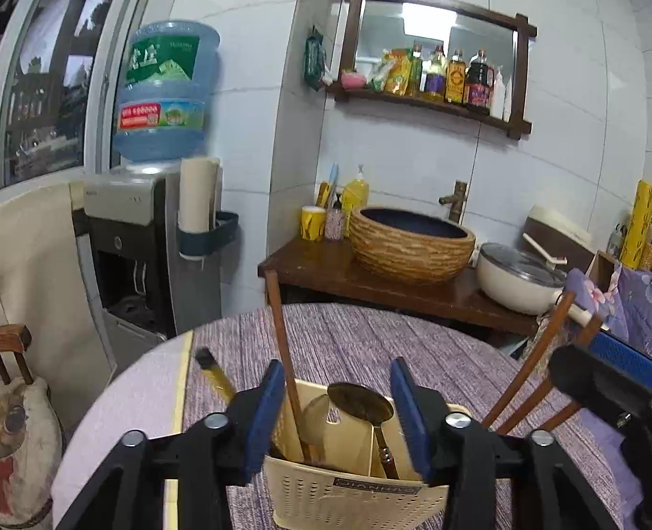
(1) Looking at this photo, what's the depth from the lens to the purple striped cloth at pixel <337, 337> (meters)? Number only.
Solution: 0.504
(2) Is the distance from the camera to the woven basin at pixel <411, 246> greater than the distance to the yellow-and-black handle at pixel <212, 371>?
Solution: Yes.
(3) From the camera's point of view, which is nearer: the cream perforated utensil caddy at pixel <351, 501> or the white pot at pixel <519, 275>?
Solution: cream perforated utensil caddy
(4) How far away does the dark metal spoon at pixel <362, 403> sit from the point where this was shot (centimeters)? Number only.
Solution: 17.1
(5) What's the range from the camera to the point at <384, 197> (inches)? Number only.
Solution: 42.5
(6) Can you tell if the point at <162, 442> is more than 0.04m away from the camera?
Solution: Yes.
